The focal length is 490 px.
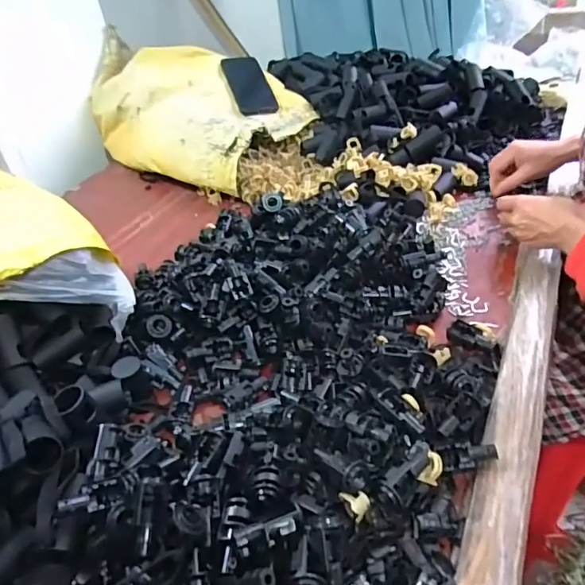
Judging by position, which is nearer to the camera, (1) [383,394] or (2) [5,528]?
(2) [5,528]

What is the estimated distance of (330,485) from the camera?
1.347 ft

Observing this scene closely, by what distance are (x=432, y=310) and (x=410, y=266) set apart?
0.07 m

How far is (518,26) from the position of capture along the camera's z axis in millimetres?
1248

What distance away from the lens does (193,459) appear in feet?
1.45

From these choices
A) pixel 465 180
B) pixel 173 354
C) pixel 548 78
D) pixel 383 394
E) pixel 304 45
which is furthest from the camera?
pixel 304 45

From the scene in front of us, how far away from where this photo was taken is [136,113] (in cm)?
104.7

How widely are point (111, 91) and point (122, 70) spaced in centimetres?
5.9

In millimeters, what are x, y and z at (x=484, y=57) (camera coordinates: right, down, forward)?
(463, -566, 1185)

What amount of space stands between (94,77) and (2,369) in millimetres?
837

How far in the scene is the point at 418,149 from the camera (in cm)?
83.4

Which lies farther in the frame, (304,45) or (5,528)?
(304,45)

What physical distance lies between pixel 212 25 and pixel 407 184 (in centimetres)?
122.4

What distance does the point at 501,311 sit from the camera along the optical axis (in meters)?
0.60

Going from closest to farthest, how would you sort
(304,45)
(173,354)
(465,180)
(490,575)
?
(490,575), (173,354), (465,180), (304,45)

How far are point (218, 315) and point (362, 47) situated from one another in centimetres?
120.4

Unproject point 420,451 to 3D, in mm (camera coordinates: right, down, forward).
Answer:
(113, 140, 432)

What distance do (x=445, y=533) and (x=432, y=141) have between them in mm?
642

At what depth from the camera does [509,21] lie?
1255 millimetres

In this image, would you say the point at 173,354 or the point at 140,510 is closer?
the point at 140,510

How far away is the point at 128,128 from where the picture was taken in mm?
1052

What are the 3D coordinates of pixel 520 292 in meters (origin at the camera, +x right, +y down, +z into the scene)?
(0.279, 0.000, 0.602)

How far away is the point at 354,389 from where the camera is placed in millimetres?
492
